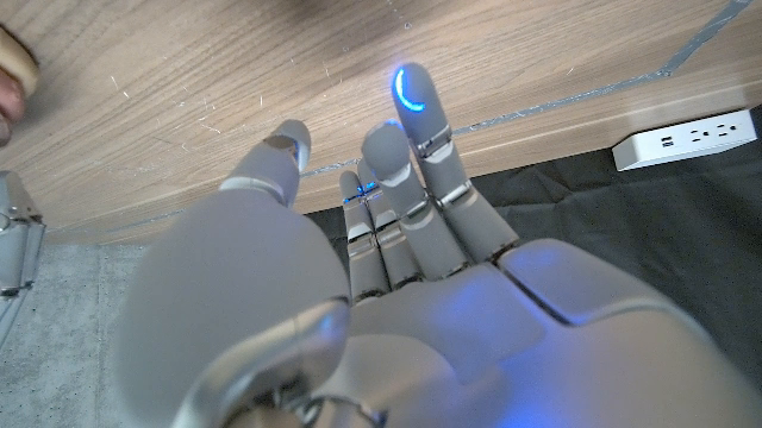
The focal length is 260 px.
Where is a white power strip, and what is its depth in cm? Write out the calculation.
Location: (662, 146)
Edge pixels: (680, 124), (687, 157)
Size in the image = √((687 - 680)² + (157 - 124)²) = 34 px
Real size ≈ 5.1 cm
Distance from the camera = focal length × real size / size in the image = 260 × 5.1 / 34 = 39.0 cm
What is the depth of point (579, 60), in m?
0.233
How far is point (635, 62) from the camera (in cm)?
24.7
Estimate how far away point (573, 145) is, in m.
0.453
